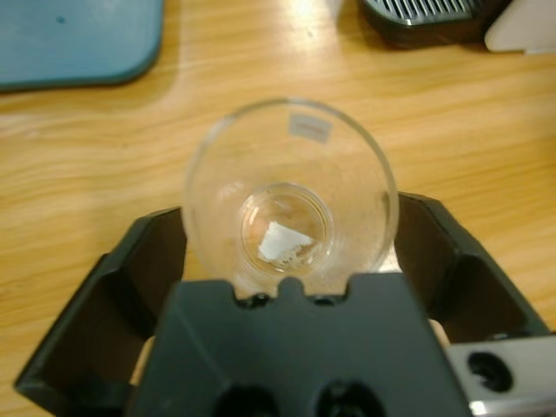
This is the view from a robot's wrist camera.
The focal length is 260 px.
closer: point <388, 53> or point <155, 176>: point <155, 176>
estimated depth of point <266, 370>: 4 centimeters
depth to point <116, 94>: 18 centimeters
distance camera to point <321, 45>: 19 centimeters
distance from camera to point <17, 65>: 17 centimeters
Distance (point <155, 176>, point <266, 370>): 16 centimeters
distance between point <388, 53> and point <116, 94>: 20 centimeters
